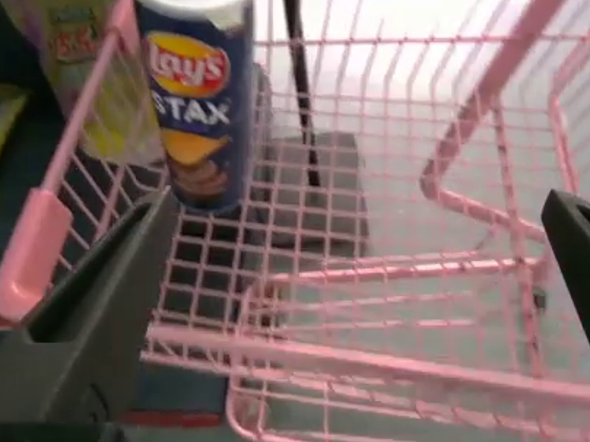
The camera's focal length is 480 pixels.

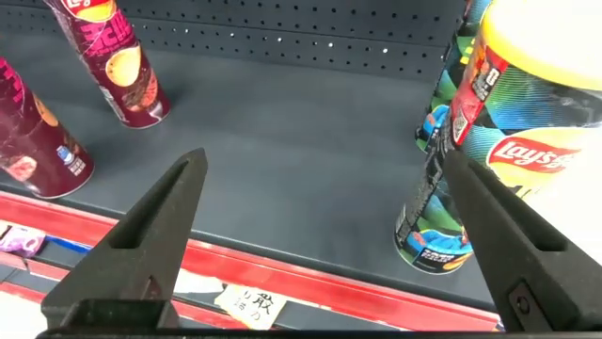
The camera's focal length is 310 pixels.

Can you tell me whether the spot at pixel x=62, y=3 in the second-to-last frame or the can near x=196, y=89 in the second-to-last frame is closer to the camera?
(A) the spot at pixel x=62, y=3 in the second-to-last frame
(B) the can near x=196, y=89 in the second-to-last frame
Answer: B
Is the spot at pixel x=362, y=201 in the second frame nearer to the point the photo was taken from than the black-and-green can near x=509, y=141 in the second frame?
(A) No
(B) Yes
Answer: A
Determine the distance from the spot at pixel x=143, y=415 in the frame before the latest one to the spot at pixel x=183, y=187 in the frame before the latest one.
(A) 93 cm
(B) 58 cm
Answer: B
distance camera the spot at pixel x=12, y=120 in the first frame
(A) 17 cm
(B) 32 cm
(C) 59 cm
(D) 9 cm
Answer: C
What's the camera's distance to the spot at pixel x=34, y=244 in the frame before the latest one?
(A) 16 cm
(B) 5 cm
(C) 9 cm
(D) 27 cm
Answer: D
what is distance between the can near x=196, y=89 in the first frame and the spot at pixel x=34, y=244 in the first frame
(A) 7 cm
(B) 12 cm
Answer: B
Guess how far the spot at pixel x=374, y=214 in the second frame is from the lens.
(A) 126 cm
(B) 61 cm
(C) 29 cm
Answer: C
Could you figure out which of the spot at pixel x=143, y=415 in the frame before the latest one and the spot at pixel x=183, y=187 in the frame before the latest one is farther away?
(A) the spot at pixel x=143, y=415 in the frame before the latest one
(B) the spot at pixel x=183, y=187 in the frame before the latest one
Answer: A
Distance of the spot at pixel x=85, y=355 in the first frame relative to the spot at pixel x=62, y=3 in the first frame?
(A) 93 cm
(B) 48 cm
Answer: B
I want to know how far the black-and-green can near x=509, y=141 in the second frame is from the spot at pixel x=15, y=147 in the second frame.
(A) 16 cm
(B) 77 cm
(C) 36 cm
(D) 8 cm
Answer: C
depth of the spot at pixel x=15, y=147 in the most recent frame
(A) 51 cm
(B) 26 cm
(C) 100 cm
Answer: B
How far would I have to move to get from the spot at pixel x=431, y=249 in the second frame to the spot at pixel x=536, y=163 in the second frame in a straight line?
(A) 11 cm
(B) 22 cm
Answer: A
